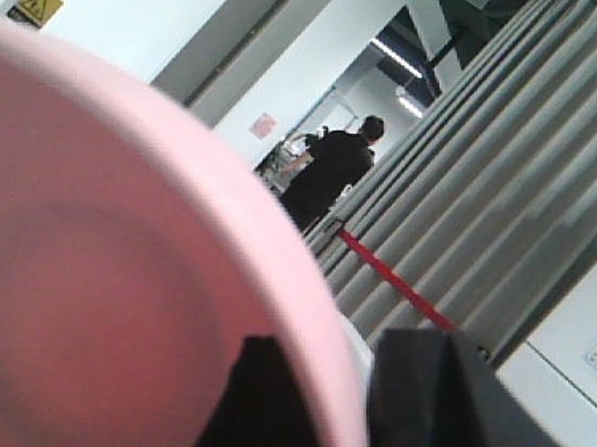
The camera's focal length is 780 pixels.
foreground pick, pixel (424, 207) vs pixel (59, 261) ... pixel (59, 261)
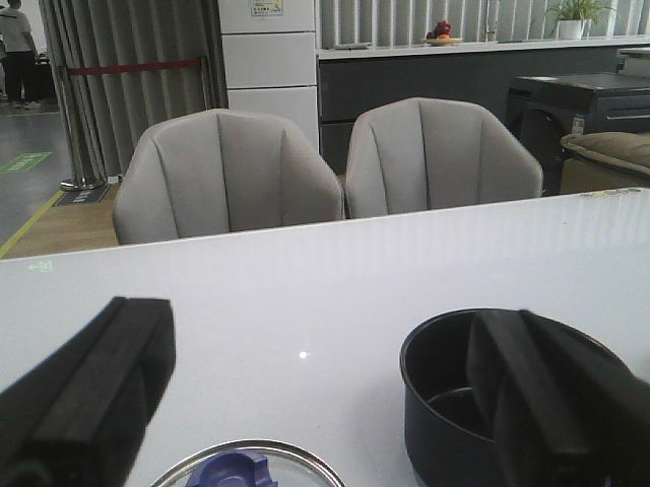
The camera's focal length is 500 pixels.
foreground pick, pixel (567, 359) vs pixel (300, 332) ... pixel (567, 359)
